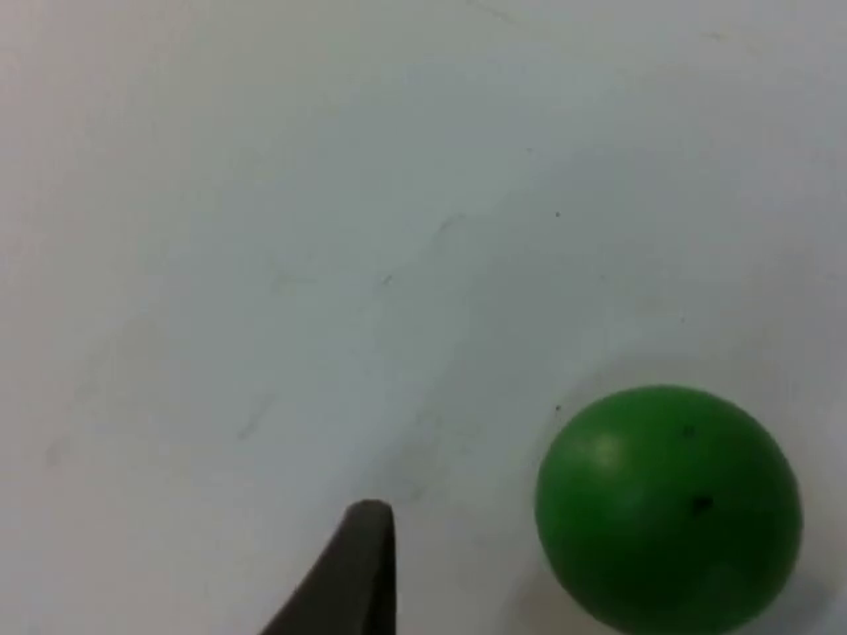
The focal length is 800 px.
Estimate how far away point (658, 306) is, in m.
0.18
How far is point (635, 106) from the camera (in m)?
0.20
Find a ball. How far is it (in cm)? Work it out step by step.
Position in the image: (670, 509)
Endpoints: (535, 509), (801, 509)
Span in pixels = 801 - 535 = 266 px
Real span: about 4.5 cm
Depth = focal length * real span / span in pixels = 800 * 4.5 / 266 = 13.5 cm
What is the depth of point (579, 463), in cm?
14.0
